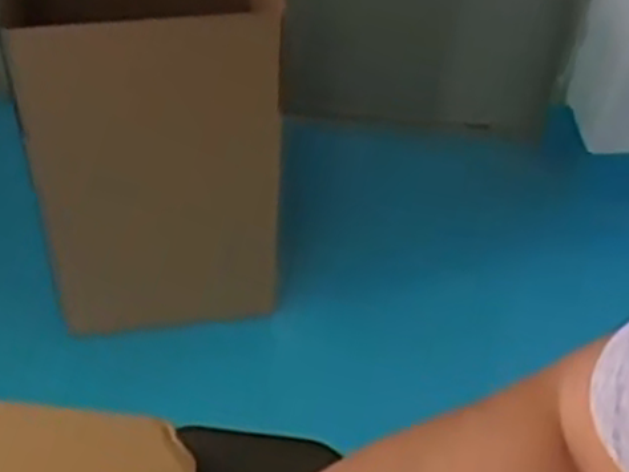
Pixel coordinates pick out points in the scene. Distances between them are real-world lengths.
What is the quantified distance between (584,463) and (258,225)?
0.93 metres

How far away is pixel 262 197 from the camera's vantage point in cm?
126.7

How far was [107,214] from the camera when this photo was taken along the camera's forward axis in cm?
123.5

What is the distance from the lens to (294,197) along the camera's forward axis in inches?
55.37

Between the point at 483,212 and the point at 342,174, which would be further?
the point at 483,212

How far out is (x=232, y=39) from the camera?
103.9 cm

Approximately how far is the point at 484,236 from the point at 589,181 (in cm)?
19.4

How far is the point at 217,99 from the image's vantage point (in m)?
1.11

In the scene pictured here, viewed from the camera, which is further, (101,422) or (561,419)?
(101,422)

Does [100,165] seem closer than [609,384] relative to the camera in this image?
No

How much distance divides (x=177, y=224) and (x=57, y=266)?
7.38 inches

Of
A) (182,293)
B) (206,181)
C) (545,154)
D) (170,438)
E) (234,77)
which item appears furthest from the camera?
(545,154)

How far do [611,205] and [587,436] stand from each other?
132.7cm

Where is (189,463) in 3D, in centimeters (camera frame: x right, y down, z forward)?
(-6.3, 11.5, 48.0)

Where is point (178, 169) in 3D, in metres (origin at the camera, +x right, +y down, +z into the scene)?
(-0.172, -0.084, 1.198)

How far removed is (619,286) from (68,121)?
109.5 centimetres

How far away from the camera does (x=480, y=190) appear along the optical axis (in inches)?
61.85

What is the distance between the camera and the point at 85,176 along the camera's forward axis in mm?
1182

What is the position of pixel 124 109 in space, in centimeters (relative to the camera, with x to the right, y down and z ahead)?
(-22.2, -14.7, 110.3)

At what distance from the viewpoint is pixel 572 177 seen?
62.82 inches

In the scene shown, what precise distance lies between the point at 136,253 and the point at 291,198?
24.9 centimetres

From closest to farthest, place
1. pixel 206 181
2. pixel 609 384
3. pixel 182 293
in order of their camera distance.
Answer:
pixel 609 384 → pixel 206 181 → pixel 182 293

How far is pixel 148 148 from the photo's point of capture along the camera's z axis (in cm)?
115.7
